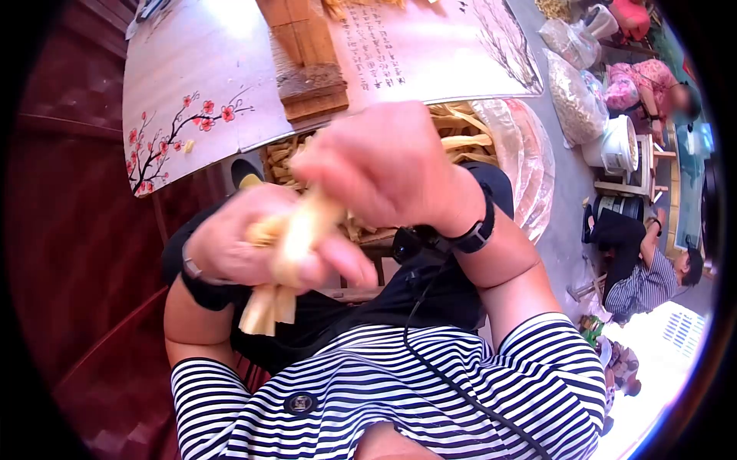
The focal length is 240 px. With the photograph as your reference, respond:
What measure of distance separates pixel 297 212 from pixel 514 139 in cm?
39.4

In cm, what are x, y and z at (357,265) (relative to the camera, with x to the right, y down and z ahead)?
(-0.2, 2.7, 11.9)

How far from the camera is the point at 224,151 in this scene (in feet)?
0.676

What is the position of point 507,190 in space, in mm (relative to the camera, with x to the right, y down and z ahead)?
(215, -33, 298)

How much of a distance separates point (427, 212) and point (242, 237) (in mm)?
107

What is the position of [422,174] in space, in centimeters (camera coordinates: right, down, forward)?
(3.1, -2.0, 11.6)

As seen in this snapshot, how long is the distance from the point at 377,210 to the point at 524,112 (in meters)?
0.457

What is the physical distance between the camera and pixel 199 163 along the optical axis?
0.670ft

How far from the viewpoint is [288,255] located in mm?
116

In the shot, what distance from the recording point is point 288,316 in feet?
0.473

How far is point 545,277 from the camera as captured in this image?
0.723 feet

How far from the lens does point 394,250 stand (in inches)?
8.57

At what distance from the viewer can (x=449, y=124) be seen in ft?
1.284

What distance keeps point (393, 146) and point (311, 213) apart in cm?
5.5

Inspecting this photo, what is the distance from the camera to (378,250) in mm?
247

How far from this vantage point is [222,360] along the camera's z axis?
208 millimetres
